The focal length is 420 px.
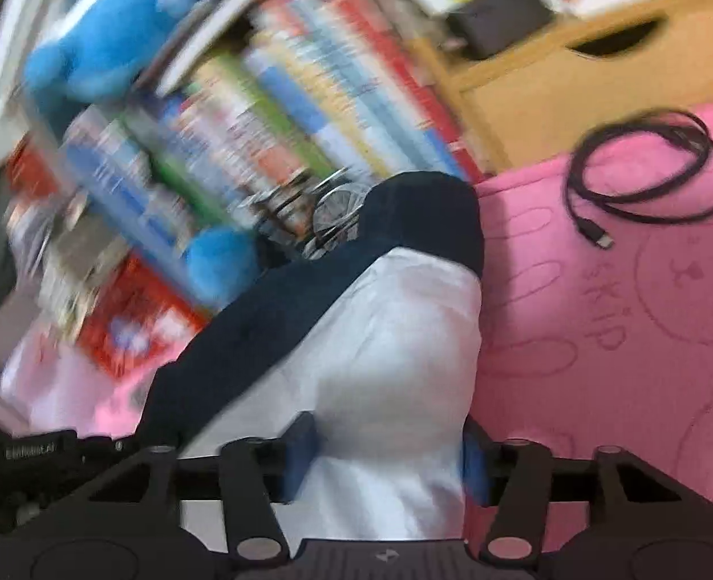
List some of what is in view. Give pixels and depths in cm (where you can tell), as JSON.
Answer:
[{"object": "blanket", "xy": [691, 358], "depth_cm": 11.9}, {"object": "wooden drawer box", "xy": [606, 79], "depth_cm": 20.3}, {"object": "coiled black cable", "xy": [651, 176]}]

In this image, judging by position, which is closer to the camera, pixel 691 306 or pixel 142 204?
pixel 691 306

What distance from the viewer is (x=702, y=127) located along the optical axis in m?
0.172

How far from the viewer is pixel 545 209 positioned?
9.24 inches

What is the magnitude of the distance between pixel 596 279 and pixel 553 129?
0.121m

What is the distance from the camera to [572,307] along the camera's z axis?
0.175m

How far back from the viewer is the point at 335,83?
0.313m

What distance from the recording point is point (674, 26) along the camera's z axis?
159 mm

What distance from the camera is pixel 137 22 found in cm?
28.0

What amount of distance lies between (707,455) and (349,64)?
32.5 centimetres

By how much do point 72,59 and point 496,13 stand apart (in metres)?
0.362

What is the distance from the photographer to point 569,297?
180mm

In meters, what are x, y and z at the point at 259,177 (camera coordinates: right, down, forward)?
(-0.089, -0.103, 0.377)

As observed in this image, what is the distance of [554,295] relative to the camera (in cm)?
18.7

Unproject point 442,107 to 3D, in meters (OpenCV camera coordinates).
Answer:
(0.059, -0.131, 0.280)

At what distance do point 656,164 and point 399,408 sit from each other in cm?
19.9

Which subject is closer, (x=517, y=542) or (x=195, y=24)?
(x=517, y=542)

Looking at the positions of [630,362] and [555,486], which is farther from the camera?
[630,362]
